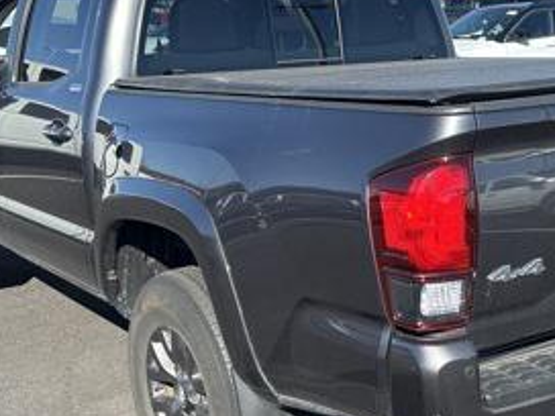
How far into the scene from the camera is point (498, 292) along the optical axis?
8.10 ft

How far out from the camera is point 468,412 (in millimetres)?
2394

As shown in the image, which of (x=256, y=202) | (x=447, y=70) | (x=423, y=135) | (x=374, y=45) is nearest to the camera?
(x=423, y=135)

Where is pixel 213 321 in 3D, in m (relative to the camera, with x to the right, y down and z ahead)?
(-0.21, 0.37, 3.18)

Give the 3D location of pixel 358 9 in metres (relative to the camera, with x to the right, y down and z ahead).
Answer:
(0.39, -0.96, 4.73)

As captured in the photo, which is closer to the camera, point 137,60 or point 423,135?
point 423,135

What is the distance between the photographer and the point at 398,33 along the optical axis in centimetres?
491

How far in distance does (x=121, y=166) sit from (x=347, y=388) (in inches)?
55.0

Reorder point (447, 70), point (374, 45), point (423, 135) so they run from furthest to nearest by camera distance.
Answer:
1. point (374, 45)
2. point (447, 70)
3. point (423, 135)

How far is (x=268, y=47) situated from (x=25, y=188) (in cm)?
131

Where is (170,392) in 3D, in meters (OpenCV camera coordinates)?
(-0.39, 0.68, 3.61)

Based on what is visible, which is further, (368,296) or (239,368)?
(239,368)

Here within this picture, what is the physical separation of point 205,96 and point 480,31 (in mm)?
14199

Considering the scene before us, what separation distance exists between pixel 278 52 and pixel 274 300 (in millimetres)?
1872

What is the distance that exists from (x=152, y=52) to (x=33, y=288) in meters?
3.06

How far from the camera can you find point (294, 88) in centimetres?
285

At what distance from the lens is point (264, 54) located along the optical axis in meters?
4.37

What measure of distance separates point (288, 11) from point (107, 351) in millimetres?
2083

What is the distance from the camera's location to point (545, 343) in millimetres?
2645

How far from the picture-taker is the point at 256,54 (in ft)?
14.3

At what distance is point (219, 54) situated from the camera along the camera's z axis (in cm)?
425

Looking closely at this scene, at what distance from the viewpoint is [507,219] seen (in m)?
2.43

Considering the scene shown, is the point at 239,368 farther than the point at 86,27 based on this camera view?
No
